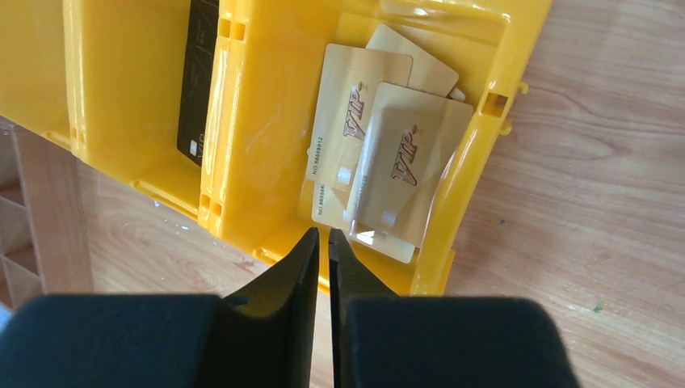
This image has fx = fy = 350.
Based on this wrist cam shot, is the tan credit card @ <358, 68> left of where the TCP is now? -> No
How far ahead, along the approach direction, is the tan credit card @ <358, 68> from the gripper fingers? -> 101 millimeters
